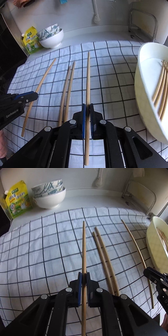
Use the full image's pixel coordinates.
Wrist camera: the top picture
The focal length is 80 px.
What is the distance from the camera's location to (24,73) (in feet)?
1.04

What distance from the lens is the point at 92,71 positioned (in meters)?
0.23

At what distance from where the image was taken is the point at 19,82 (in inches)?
11.61

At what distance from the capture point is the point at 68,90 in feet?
0.68

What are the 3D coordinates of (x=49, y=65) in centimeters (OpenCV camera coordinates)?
(-13.5, -7.4, 28.6)

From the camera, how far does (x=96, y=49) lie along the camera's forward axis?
0.27 meters

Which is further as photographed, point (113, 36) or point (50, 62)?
point (113, 36)

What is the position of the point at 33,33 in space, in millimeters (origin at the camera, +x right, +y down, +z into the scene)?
(-310, -316, 342)

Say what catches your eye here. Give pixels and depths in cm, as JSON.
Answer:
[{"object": "yellow pouch", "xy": [32, 40], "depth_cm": 36.8}, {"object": "checked cloth", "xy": [112, 77], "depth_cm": 20.0}, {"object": "white oval dish", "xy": [142, 90], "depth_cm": 9.8}]

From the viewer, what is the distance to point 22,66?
1.144ft

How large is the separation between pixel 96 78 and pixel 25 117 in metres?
0.26

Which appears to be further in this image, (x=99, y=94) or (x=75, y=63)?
(x=75, y=63)

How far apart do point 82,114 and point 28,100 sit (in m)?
0.12

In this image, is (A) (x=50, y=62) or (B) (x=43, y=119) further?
(A) (x=50, y=62)

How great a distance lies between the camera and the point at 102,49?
0.857 ft

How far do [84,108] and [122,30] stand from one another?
1.601 ft

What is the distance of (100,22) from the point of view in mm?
334
